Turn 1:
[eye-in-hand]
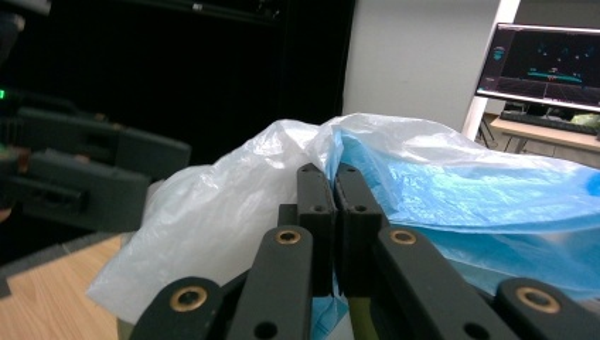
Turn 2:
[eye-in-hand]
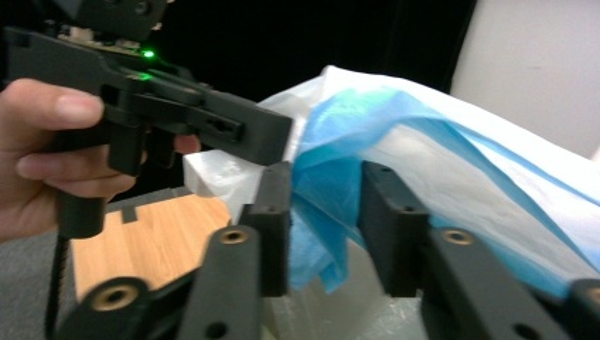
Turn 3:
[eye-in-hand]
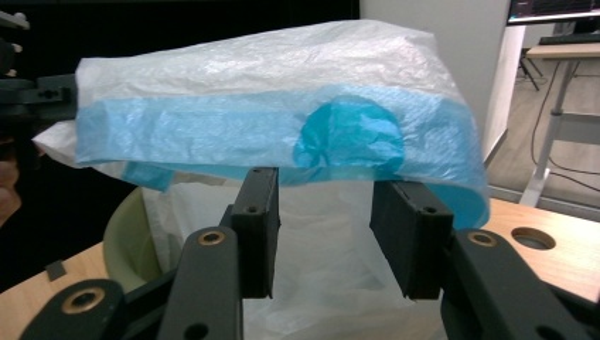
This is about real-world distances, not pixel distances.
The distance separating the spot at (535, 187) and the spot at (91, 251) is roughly 1.90 meters.
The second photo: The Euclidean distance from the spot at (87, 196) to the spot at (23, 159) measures 0.03 meters.
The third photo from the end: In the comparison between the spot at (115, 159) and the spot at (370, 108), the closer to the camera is the spot at (115, 159).
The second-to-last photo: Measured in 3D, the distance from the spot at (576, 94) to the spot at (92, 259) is 1.88 meters.
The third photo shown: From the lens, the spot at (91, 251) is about 0.49 meters away.
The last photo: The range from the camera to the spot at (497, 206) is 0.50 meters.
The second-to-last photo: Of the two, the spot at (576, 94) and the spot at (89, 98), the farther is the spot at (576, 94).
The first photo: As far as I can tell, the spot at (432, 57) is 1.66 meters from the camera.
